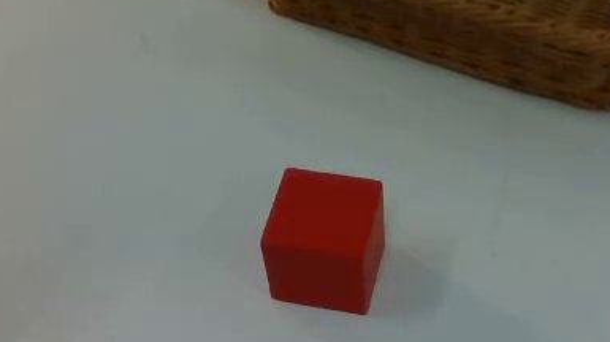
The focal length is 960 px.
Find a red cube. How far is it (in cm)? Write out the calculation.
Pixel: (325, 239)
Endpoints: (312, 306), (334, 175)
Span in pixels = sqrt((334 - 312)^2 + (306 - 175)^2) = 133 px
True span ≈ 6.6 cm
Distance from the camera = focal length * true span / span in pixels = 960 * 6.6 / 133 = 47.6 cm
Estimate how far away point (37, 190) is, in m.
0.537
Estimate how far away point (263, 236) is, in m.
0.444
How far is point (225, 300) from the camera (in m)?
0.483
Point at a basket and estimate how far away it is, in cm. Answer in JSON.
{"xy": [472, 41], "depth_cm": 55.2}
